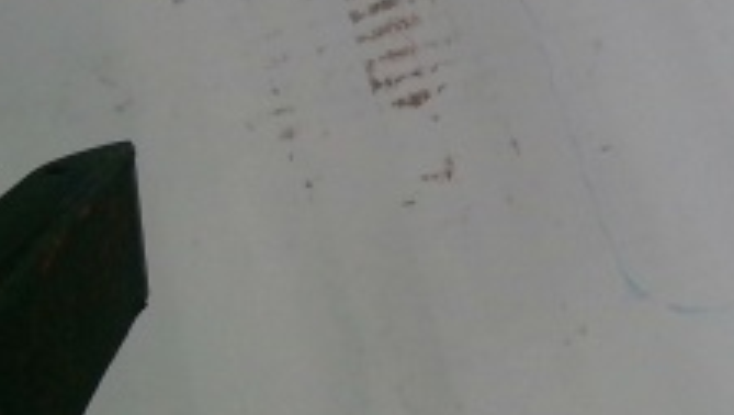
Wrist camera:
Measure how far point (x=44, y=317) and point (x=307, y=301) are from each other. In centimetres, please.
21.5 centimetres
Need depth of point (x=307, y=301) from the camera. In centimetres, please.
28.6 centimetres
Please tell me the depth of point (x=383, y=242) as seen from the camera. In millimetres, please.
292 millimetres
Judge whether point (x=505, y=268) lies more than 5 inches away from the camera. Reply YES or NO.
YES
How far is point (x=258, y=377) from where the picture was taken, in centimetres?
28.1 centimetres
